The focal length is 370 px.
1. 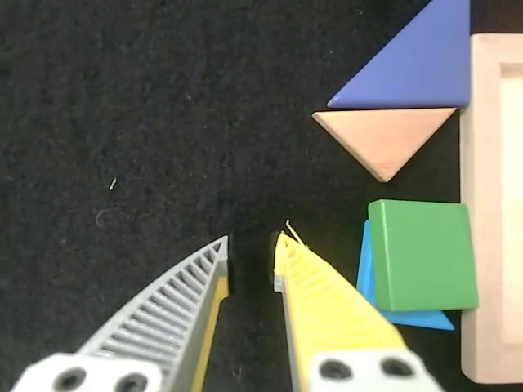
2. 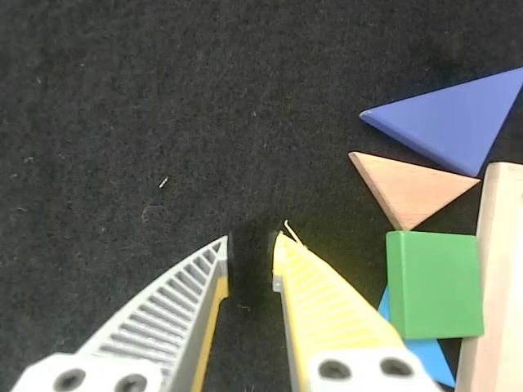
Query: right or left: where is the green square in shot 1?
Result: right
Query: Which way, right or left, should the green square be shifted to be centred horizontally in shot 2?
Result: left
